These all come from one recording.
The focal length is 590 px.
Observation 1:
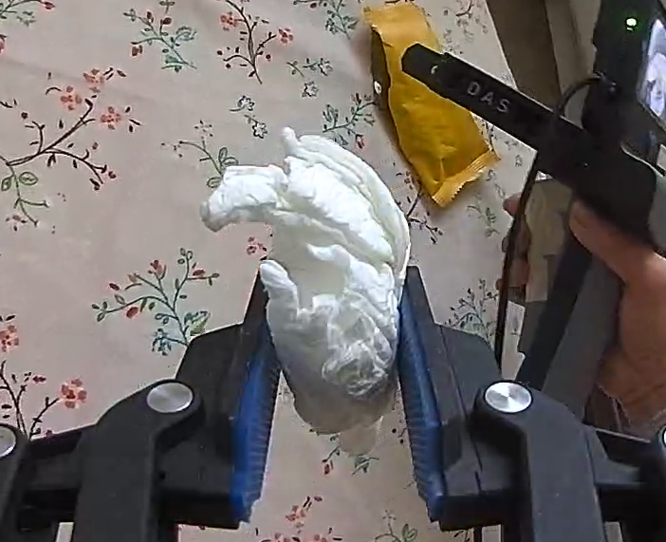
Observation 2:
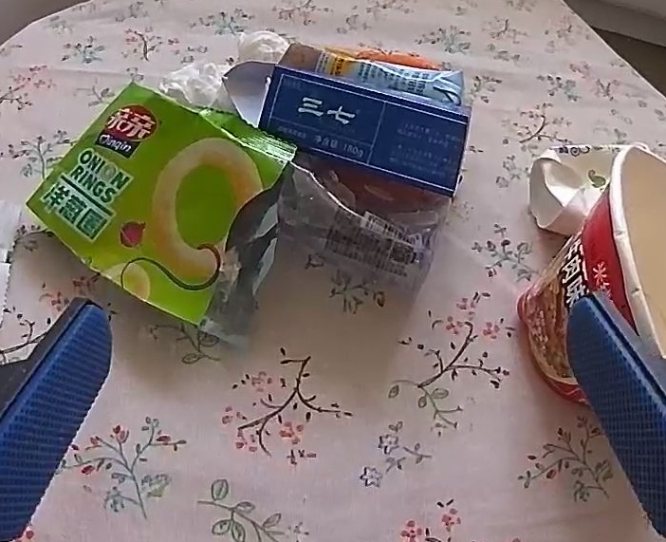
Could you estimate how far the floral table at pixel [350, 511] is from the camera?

around 9.3 inches

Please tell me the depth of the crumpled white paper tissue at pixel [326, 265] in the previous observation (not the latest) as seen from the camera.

around 4.1 inches

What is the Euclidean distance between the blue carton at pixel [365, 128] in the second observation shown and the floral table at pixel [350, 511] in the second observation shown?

around 7.1 inches

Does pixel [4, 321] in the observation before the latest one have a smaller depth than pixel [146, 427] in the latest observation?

yes

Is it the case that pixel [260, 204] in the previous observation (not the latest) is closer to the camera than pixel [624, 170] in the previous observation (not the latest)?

yes

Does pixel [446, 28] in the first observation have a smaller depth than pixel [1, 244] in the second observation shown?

no

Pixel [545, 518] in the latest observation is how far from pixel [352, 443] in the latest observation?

around 3.7 inches

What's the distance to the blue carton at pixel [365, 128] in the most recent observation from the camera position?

around 11.2 inches

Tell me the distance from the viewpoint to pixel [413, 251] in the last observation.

around 10.9 inches

